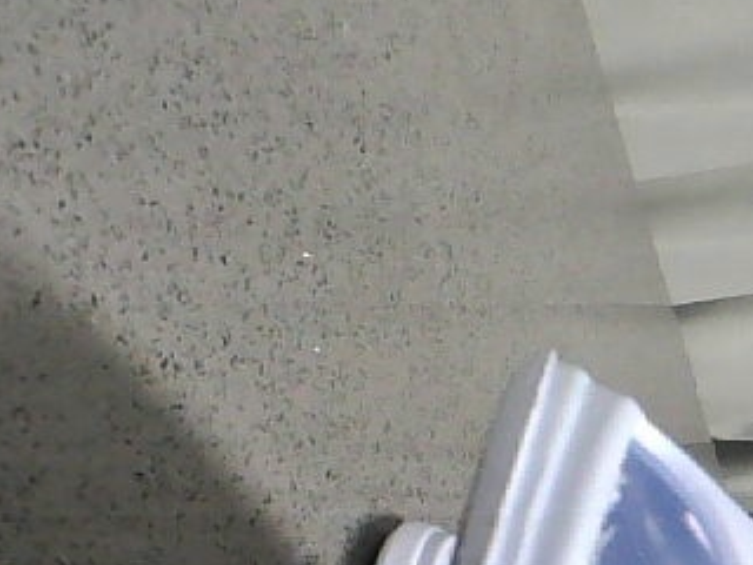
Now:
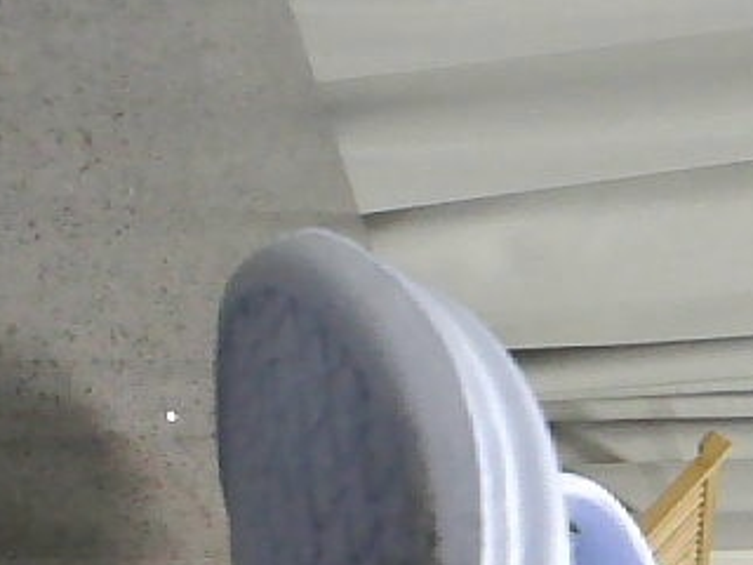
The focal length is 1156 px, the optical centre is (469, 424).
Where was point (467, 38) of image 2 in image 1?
out of view
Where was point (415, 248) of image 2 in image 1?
[726, 339]
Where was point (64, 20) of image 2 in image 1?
[433, 145]
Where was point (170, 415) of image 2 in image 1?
hidden
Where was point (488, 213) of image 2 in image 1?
out of view
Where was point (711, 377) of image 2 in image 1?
out of view
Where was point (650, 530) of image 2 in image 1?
out of view
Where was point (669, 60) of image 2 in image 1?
out of view
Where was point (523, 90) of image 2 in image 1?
out of view
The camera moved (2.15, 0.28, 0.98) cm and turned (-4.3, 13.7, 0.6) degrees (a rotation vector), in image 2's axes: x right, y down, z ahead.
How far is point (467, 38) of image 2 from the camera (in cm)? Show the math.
In image 1: out of view, so can't triangulate
Depth ≈ 66.1 cm
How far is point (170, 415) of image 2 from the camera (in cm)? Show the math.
In image 1: hidden, so can't triangulate
Depth ≈ 46.4 cm
